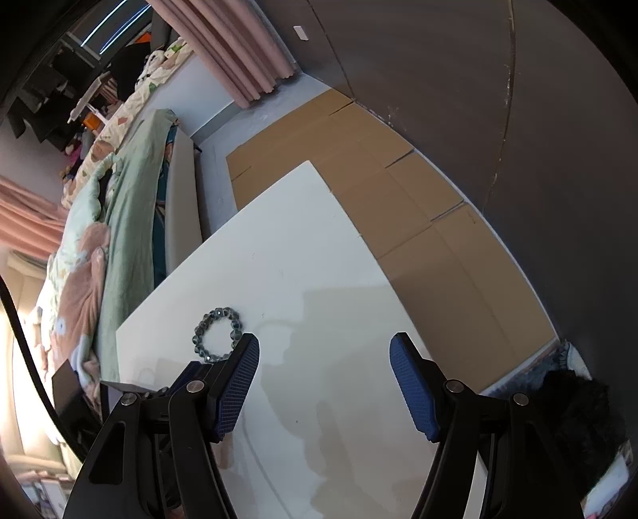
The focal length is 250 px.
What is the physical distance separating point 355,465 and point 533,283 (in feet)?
1.989

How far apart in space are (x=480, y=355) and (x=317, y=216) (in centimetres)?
52.0

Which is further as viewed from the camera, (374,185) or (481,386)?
(374,185)

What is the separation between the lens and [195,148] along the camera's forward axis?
125.2cm

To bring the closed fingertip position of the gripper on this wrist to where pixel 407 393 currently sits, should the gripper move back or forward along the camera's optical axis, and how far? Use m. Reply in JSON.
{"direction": "back", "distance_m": 0.040}

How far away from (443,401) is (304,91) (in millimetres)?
1476

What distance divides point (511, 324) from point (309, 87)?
143.4 cm

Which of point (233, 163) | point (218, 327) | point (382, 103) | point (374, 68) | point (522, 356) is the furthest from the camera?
point (233, 163)

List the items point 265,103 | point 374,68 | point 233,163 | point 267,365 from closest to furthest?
1. point 267,365
2. point 374,68
3. point 233,163
4. point 265,103

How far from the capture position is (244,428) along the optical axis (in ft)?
0.598

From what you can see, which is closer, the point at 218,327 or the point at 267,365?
the point at 267,365

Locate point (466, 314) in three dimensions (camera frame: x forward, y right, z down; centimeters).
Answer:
(51.7, 34.7, 9.6)

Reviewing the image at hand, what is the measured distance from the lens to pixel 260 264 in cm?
22.4

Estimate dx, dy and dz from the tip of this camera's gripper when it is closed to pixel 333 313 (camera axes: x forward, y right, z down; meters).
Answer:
(0.052, 0.007, -0.008)

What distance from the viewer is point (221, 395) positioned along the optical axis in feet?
0.224

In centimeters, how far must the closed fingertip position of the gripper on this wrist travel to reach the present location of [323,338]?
5.1

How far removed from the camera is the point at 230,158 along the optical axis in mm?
1117

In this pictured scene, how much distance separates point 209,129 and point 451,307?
1684 mm

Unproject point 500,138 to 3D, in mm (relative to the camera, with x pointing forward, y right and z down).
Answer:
(322, 336, -258)

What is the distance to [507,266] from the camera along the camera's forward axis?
0.500 m

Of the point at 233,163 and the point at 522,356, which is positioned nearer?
the point at 522,356

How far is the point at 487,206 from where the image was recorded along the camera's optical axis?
510 millimetres

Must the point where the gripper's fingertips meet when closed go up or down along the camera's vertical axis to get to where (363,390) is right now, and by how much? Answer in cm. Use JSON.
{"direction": "down", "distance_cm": 4.3}

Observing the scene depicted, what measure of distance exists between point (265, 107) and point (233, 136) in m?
0.256

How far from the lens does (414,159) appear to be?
0.695 m

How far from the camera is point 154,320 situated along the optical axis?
276 mm

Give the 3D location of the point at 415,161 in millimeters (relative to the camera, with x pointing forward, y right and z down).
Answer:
(691, 297, -363)
